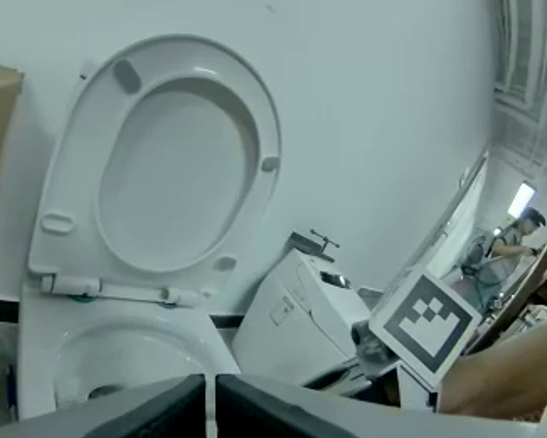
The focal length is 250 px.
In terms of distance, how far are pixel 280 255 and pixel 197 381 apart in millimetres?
970

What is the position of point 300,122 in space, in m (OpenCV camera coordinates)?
(0.087, -0.291, 0.774)

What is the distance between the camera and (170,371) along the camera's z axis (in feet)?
1.368

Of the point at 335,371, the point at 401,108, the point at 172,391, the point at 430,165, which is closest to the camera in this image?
the point at 172,391

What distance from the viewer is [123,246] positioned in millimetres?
334

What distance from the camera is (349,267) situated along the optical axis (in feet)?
5.220

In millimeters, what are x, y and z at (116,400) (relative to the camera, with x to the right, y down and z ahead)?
(-51, 62, 62)

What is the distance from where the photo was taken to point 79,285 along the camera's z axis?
0.946 ft

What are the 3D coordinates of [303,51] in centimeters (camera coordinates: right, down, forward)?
(10.0, -45.4, 65.9)

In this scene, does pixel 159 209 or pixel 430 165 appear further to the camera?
pixel 430 165

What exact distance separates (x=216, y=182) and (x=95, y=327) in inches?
12.12

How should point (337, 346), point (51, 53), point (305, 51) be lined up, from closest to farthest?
point (51, 53) < point (305, 51) < point (337, 346)

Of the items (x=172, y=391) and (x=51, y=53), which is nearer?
(x=172, y=391)

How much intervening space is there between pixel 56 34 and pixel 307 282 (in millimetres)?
941

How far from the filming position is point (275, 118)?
0.430 metres

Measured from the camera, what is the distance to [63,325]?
0.252 m

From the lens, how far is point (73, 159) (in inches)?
9.23

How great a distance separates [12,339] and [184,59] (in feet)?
2.604

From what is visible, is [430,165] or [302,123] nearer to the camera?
[302,123]

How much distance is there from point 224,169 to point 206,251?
0.147 meters

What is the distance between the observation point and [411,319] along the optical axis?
17.4 cm

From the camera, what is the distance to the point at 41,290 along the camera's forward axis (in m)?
0.254

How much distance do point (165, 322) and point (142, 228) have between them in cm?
18.7
